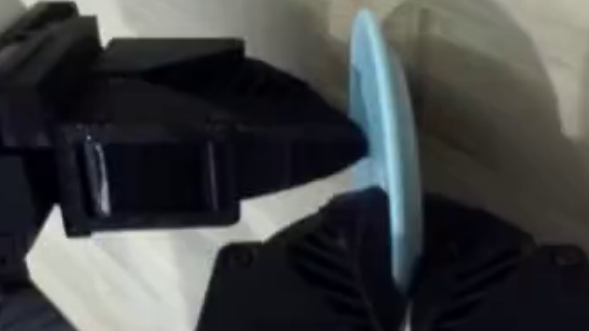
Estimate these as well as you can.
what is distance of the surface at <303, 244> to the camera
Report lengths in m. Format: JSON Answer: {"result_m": 0.161}
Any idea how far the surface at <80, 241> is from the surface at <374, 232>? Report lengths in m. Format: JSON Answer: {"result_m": 0.416}
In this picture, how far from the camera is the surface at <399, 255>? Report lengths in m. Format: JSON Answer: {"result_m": 0.154}
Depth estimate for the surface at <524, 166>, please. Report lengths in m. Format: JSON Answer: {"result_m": 0.210}
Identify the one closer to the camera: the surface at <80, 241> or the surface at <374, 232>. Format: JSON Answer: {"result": "surface at <374, 232>"}
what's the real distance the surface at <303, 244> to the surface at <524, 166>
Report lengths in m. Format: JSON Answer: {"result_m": 0.091}
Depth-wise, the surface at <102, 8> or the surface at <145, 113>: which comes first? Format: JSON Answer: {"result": "surface at <145, 113>"}
